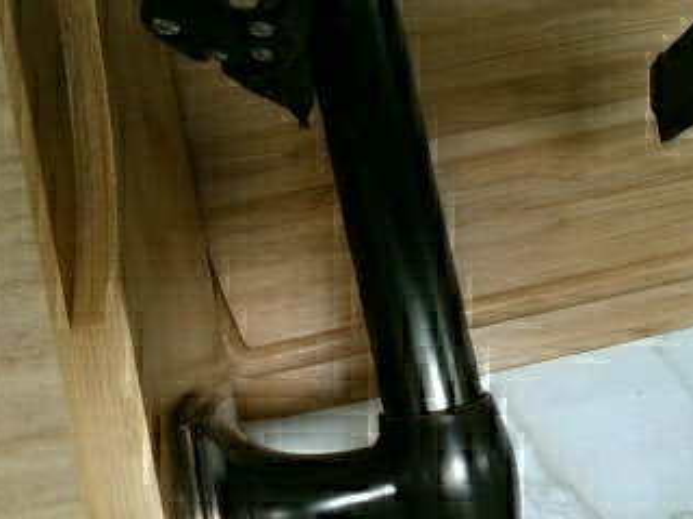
How far away from the viewer does point [587, 401] sit?
(A) 0.966 metres
(B) 0.470 metres
(C) 0.229 metres
=> (C) 0.229 metres
I need to know: is point [585, 107] over 0.47 metres from the camera?
(A) Yes
(B) No
=> (B) No
Depth reading at point [644, 200]?
(A) 0.222 metres
(B) 0.066 metres
(C) 0.121 metres
(D) 0.407 metres
=> (A) 0.222 metres
What is the depth value of point [237, 232]?
(A) 0.212 metres
(B) 0.139 metres
(C) 0.492 metres
(D) 0.323 metres
=> (A) 0.212 metres
